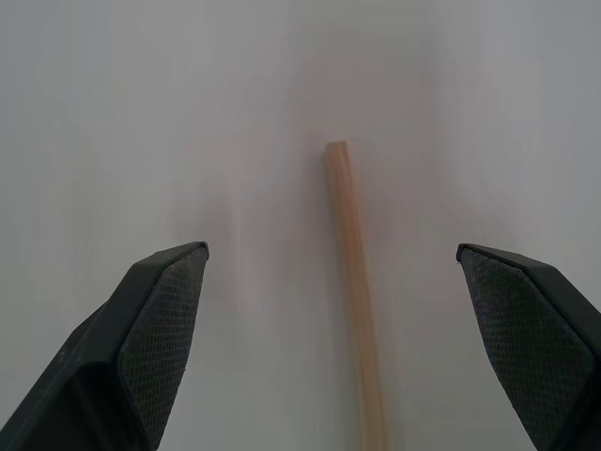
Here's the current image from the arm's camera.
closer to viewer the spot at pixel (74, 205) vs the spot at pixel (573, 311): The spot at pixel (573, 311)
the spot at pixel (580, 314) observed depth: 62 mm
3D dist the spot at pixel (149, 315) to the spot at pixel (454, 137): 110 mm
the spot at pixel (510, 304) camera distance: 78 mm
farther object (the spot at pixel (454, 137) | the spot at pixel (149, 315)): The spot at pixel (454, 137)
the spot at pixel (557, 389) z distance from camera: 63 mm
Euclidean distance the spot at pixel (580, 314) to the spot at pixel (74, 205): 136 mm
